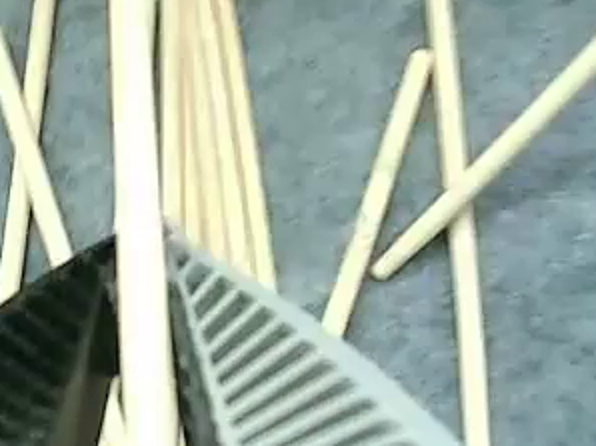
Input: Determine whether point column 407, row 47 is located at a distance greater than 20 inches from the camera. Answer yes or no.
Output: No
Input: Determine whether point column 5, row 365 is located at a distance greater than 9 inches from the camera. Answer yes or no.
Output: No
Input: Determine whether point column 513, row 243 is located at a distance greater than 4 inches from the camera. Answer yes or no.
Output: Yes
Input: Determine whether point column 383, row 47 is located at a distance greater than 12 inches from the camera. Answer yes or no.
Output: No
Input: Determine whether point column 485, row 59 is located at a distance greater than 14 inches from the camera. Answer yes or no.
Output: No
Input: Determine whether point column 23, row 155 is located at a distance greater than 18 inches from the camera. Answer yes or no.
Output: No
